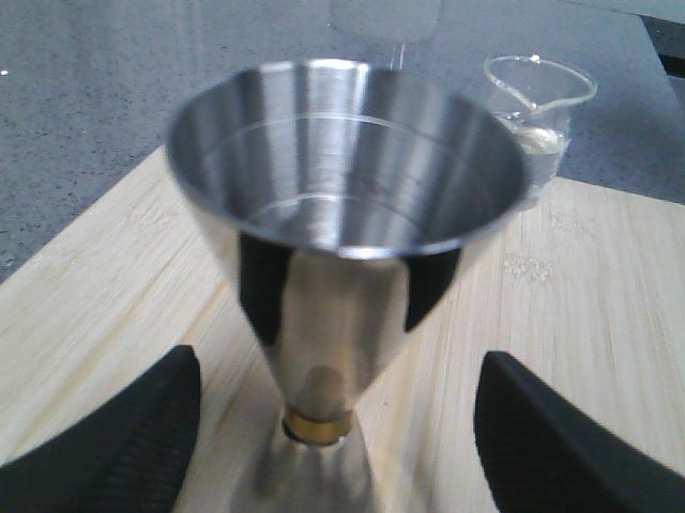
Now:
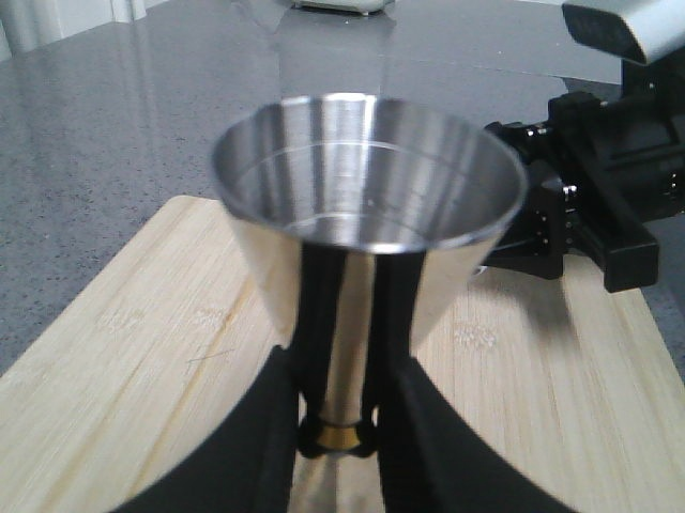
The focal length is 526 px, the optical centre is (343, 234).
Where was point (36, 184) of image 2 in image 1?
[76, 80]
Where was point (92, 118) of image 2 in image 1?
[135, 20]
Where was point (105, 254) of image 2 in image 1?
[141, 154]
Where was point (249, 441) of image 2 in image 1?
on the gripper
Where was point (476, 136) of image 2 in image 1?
moved
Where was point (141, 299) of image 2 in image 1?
[176, 198]
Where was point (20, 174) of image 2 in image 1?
[60, 69]
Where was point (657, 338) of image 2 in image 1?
out of view
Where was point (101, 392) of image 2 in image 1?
[129, 283]
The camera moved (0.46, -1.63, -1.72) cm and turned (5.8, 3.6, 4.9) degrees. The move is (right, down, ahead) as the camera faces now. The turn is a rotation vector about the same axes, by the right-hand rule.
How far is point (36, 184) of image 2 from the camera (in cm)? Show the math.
Match in image 1: (76, 80)
Lens distortion: small
With the camera's turn undone = (76, 80) rotated by (-5.8, -3.6, -4.9) degrees = (29, 157)
Parallax in y = 157 - 184 = -27 px
Pixels from centre = 157 - 234 = -77 px
Depth = (focal length * move down - pixels from centre * move ahead) / parallax = (526 * (-1.63) - (-77) * (-1.72)) / (-27) = (-857.38 - 132.44) / (-27) = -989.82 / (-27) = 36.7 cm
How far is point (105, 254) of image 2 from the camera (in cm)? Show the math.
Match in image 1: (141, 154)
Lens distortion: small
With the camera's turn undone = (141, 154) rotated by (-5.8, -3.6, -4.9) degrees = (100, 226)
Parallax in y = 226 - 254 = -28 px
Pixels from centre = 226 - 234 = -8 px
Depth = (focal length * move down - pixels from centre * move ahead) / parallax = (526 * (-1.63) - (-8) * (-1.72)) / (-28) = (-857.38 - 13.76) / (-28) = -871.14 / (-28) = 31.1 cm
